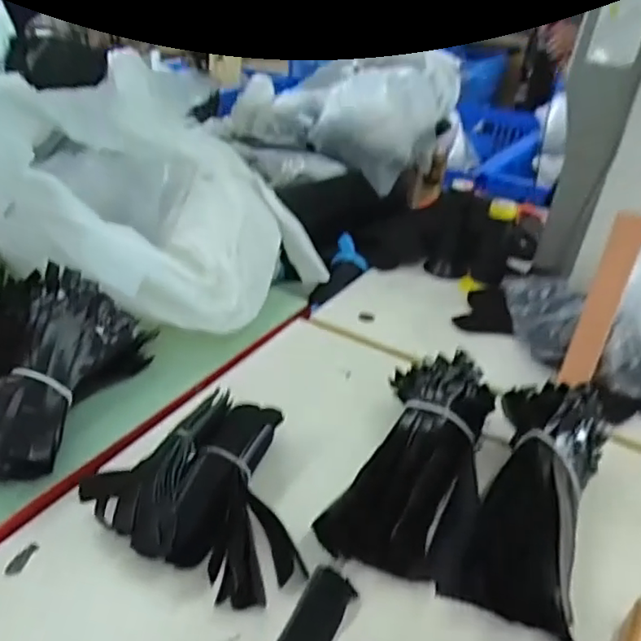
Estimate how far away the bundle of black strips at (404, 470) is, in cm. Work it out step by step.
Opposite edges: (461, 349), (347, 560)
Actual size ≈ 20.0 cm
Size in the image = √((461 − 347)² + (560 − 349)²) = 240 px
Focal length ≈ 610 px
Depth = focal length × actual size ÷ size in the image = 610 × 20.0 ÷ 240 = 50.8 cm
